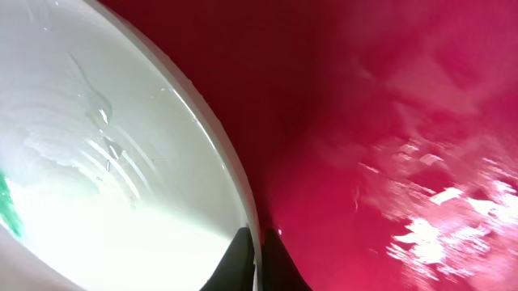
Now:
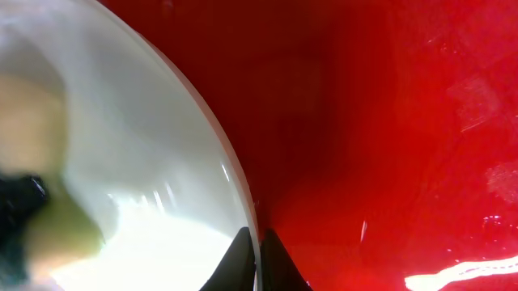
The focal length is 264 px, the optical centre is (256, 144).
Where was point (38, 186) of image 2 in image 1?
out of view
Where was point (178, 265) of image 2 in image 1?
[50, 237]
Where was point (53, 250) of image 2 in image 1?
out of view
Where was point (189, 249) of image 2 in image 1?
[52, 222]
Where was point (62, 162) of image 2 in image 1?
out of view
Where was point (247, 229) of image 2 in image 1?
on the gripper
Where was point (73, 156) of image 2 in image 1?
out of view
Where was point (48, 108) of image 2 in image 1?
out of view
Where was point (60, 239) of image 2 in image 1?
out of view
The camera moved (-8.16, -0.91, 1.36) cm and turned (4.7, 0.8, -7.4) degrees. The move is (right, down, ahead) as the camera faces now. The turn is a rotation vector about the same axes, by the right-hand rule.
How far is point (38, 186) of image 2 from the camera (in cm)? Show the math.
In image 1: out of view, so can't triangulate
Depth ≈ 12.2 cm
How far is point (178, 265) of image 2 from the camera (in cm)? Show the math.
In image 1: (50, 237)
Lens distortion: small
Without the rotation = (50, 237) rotated by (-4.7, -0.8, 7.4) degrees = (26, 234)
Shift in x = 26 − 178 = -152 px
Pixels from centre = 26 − 256 = -230 px
Depth = (focal length × move right − pixels from centre × move ahead) / shift = (264 × (-8.16) − (-230) × 1.36) / (-152) = (-2154.24 − (-312.8)) / (-152) = -1841.44 / (-152) = 12.1 cm
